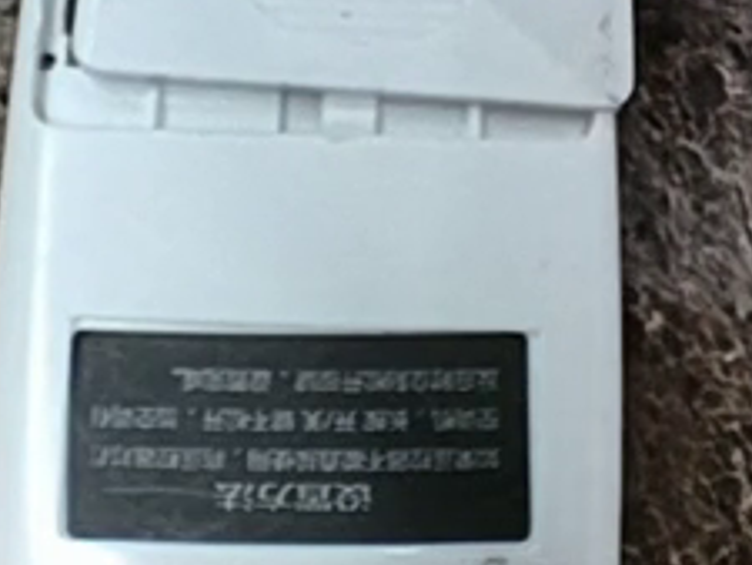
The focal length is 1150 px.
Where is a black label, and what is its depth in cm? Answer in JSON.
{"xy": [205, 436], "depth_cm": 8.8}
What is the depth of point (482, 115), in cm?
9.6
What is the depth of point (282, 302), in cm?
9.1
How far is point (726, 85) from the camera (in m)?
0.14
